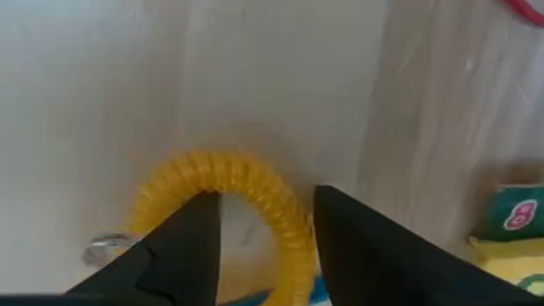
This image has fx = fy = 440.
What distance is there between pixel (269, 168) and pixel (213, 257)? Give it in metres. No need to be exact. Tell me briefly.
The distance of pixel (269, 168) from pixel (213, 257) is about 0.03 meters.
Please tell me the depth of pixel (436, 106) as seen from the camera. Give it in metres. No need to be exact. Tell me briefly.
Seen from the camera, pixel (436, 106) lies at a depth of 0.11 meters.
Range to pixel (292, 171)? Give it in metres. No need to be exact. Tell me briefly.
Measured from the camera, pixel (292, 171) is 0.11 meters away.
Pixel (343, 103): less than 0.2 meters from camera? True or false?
true
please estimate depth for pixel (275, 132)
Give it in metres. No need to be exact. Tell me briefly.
The camera sees pixel (275, 132) at a depth of 0.11 meters.
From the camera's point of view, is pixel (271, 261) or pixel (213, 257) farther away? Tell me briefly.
Between pixel (213, 257) and pixel (271, 261), the more distant from the lens is pixel (271, 261).
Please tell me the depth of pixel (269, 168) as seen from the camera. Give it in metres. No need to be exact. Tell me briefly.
The range from the camera to pixel (269, 168) is 0.11 meters.
